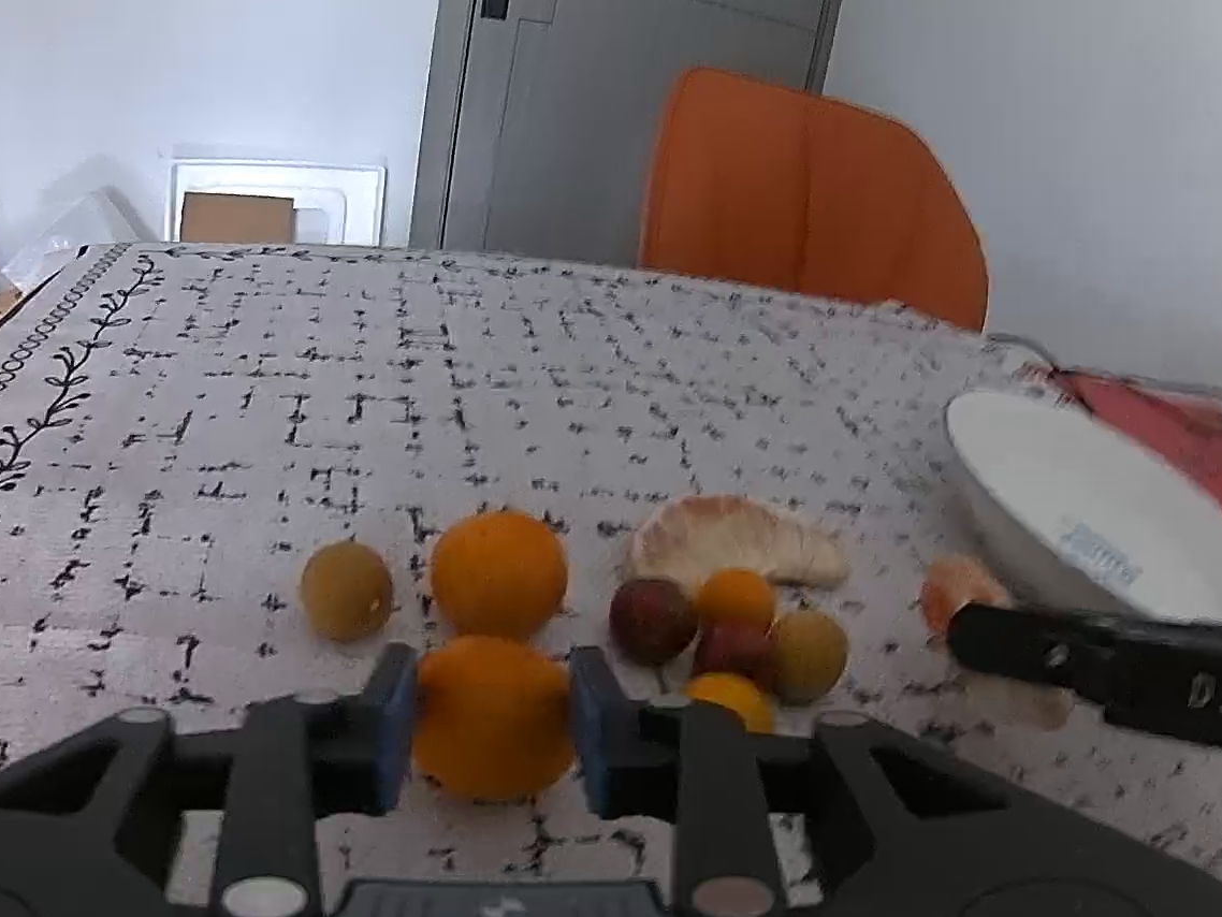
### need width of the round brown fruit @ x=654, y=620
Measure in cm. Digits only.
2.4

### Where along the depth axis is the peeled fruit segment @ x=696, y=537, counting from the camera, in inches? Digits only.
10.0

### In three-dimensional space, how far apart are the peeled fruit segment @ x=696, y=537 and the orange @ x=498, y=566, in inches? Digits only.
3.0

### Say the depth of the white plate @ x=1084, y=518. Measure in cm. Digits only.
32.9

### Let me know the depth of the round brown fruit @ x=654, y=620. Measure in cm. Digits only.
21.6

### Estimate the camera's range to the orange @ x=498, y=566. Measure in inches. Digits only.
8.3

